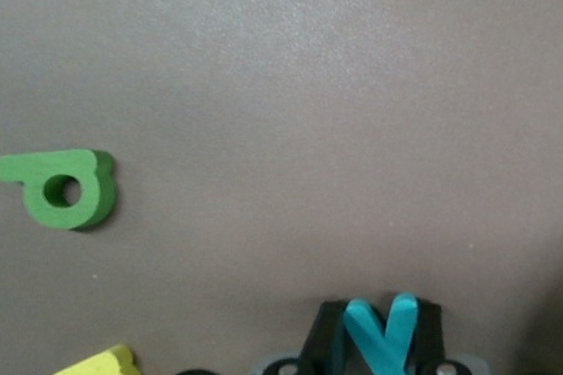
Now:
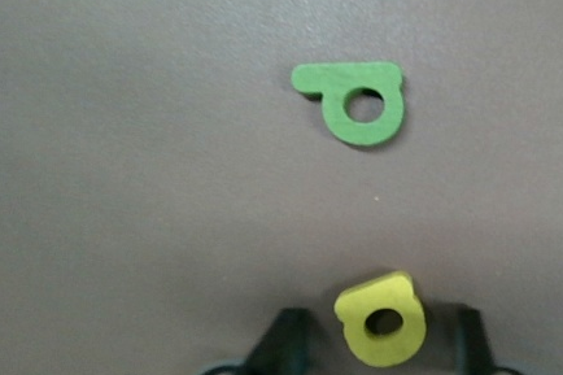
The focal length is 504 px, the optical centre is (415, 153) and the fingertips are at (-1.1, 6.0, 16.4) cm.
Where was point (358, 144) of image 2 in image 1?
[63, 228]
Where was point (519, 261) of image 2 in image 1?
[236, 328]
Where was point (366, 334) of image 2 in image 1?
out of view
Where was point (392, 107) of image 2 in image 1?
[88, 191]
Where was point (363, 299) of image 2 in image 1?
out of view
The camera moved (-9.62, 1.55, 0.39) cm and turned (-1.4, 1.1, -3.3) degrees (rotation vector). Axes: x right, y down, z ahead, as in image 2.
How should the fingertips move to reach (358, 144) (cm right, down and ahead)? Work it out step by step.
In image 1: (63, 228)
Lens distortion: small
Without the rotation = (63, 228) rotated by (1.4, -1.1, 3.3) degrees = (46, 196)
Shift in x = 46 − 358 = -312 px
Pixels from centre = 46 − 415 = -369 px
Depth = (focal length × move right − pixels from centre × move ahead) / shift = (504 × (-9.62) − (-369) × 0.39) / (-312) = (-4848.48 − (-143.91)) / (-312) = -4704.57 / (-312) = 15.1 cm
Right of the camera = (x − centre x) × depth / focal length = (358 − 415) × 15.1 / 504 = -1.7 cm
Down from the camera = (y − centre y) × depth / focal length = (144 − 153) × 15.1 / 504 = -0.3 cm
Offset = (right, down, depth) − fingertips = (-1.7, -0.3, 15.1) − (-1.1, 6.0, 16.4) = (-0.6, -6.3, -1.3) cm
If I closed now, would that point be between the fingertips? no
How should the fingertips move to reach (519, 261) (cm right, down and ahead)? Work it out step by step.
In image 1: (236, 328)
Lens distortion: small
Without the rotation = (236, 328) rotated by (1.4, -1.1, 3.3) degrees = (217, 305)
Shift in x = 217 − 519 = -302 px
Pixels from centre = 217 − 415 = -198 px
Depth = (focal length × move right − pixels from centre × move ahead) / shift = (504 × (-9.62) − (-198) × 0.39) / (-302) = (-4848.48 − (-77.22)) / (-302) = -4771.26 / (-302) = 15.8 cm
Right of the camera = (x − centre x) × depth / focal length = (519 − 415) × 15.8 / 504 = 3.3 cm
Down from the camera = (y − centre y) × depth / focal length = (261 − 153) × 15.8 / 504 = 3.4 cm
Offset = (right, down, depth) − fingertips = (3.3, 3.4, 15.8) − (-1.1, 6.0, 16.4) = (4.4, -2.6, -0.6) cm
If I closed now, would that point be between the fingertips? no
